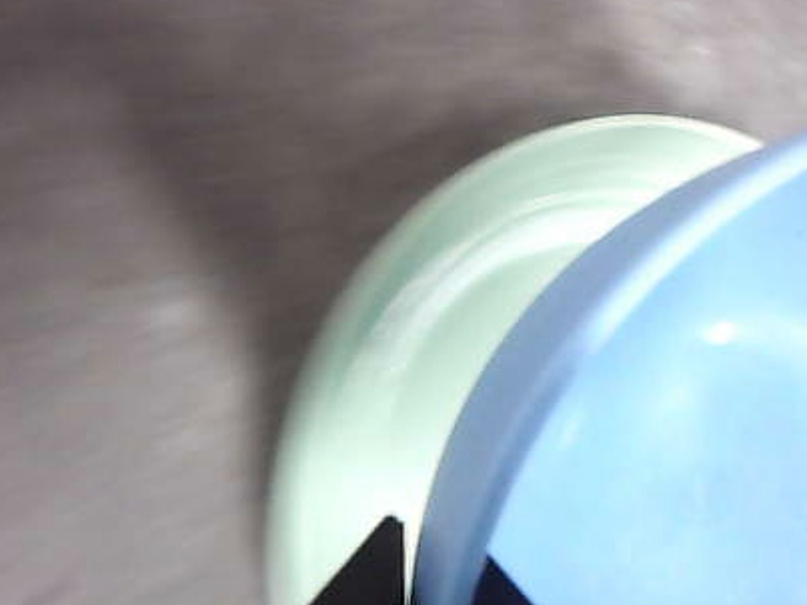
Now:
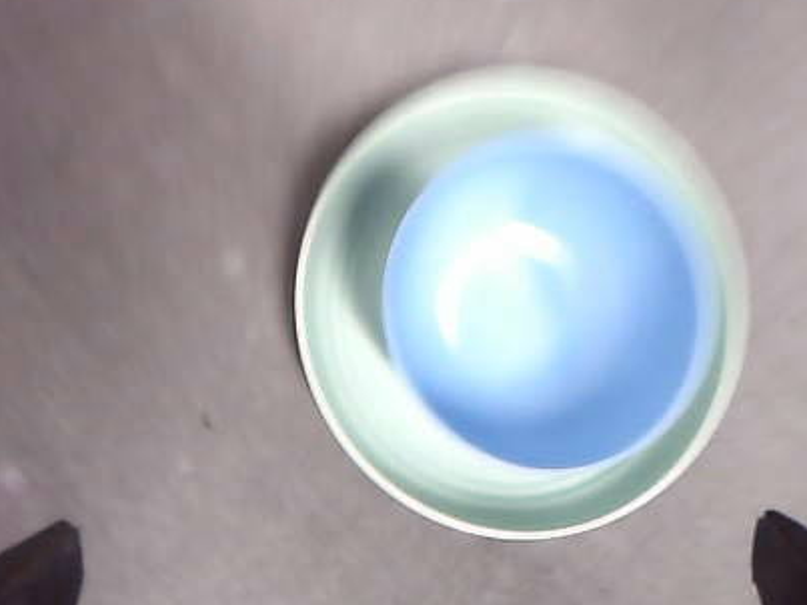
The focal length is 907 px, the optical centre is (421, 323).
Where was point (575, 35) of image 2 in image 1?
[781, 62]
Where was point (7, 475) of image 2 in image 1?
out of view
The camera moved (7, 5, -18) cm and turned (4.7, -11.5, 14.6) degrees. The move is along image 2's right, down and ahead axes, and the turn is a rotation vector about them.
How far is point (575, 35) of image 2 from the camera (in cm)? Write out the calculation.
Match in image 1: (781, 62)
Lens distortion: small
Corrected for the turn = (781, 62) rotated by (-4.7, 11.5, -14.6) degrees = (921, 7)
Shift in x = 921 - 575 = 346 px
Pixels from centre = 921 - 421 = 500 px
Depth = (focal length × move right - pixels from centre × move ahead) / shift = (907 × 7 - 500 × (-18)) / 346 = (6349 - (-9000)) / 346 = 15349 / 346 = 44.4 cm
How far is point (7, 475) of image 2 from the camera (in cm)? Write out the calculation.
Match in image 1: out of view, so can't triangulate
Depth ≈ 38.0 cm
